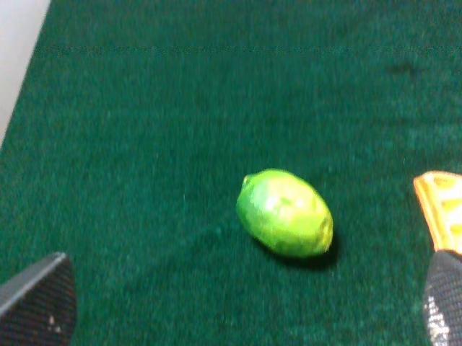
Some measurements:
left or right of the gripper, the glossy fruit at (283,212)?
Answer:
right
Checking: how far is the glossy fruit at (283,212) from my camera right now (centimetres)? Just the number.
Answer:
33.9
